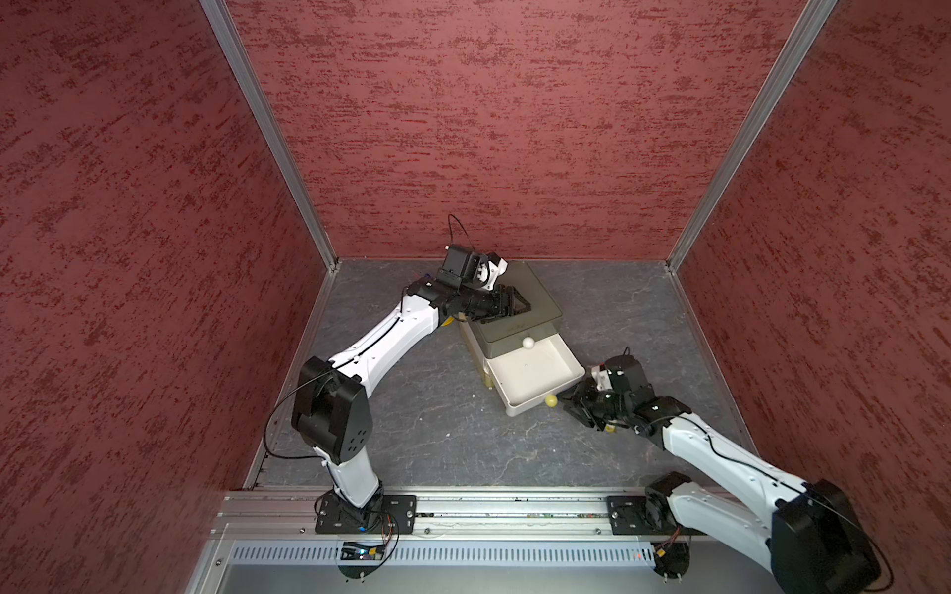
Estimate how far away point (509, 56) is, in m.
0.782
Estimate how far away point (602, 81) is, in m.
0.823
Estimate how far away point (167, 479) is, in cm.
63.4
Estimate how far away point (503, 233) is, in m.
1.181
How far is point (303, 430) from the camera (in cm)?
48.6
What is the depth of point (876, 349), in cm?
62.2
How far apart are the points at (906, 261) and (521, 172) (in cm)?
77.6
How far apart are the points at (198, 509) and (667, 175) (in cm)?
136.1
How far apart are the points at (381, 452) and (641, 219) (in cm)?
100.6
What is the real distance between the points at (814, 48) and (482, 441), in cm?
110.6
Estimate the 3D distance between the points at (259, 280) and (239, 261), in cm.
7.8
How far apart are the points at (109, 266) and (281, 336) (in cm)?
48.7
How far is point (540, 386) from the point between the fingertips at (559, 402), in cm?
5.8
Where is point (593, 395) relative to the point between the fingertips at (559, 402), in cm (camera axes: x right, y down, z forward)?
5.2, -4.0, -8.6
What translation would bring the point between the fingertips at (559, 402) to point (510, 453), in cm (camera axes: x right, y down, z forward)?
-11.6, 12.0, -0.3
